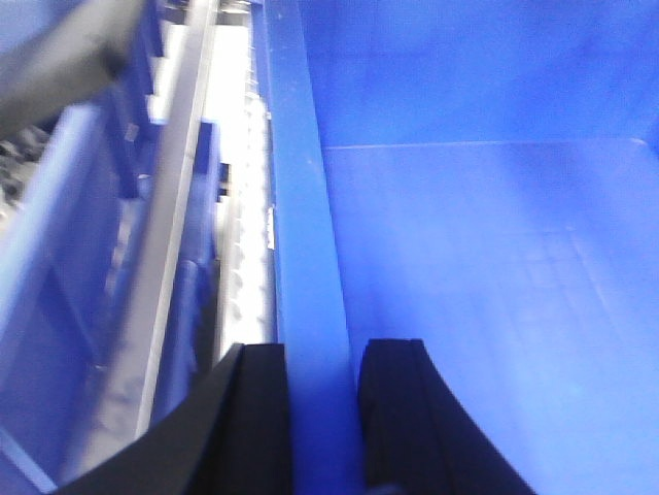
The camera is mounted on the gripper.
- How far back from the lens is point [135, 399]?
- Point [135, 399] sits about 346 millimeters away.
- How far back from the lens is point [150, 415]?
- Point [150, 415] sits about 341 millimeters away.
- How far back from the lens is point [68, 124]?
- Point [68, 124] sits about 313 millimeters away.
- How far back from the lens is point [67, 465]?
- Point [67, 465] sits about 305 millimeters away.
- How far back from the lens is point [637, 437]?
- Point [637, 437] sits about 272 millimeters away.
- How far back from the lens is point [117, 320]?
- Point [117, 320] sits about 383 millimeters away.
